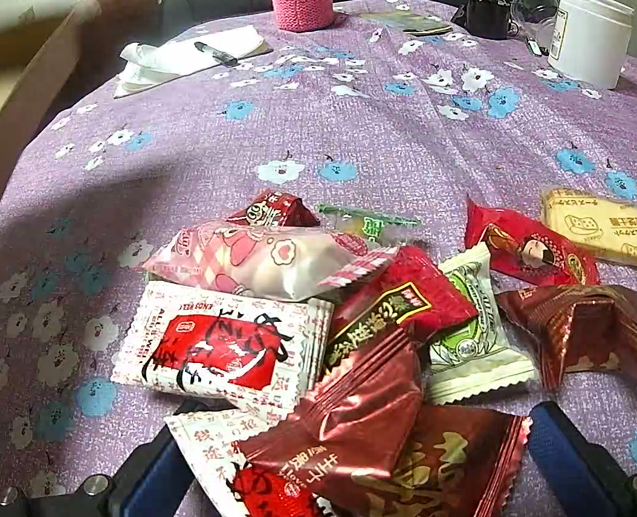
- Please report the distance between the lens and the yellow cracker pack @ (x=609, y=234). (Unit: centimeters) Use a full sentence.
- The yellow cracker pack @ (x=609, y=234) is at a depth of 13.3 centimeters.
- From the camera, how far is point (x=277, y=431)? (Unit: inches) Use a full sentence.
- In this image, the depth of point (x=277, y=431) is roughly 3.3 inches.
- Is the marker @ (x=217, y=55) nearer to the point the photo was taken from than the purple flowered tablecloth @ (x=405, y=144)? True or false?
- False.
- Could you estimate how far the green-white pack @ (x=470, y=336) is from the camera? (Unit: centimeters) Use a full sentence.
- The camera is separated from the green-white pack @ (x=470, y=336) by 10.1 centimeters.
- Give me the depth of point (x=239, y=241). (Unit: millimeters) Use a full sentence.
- In camera coordinates, point (x=239, y=241) has a depth of 121 millimeters.
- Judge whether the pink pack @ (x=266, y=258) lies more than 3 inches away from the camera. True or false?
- True.
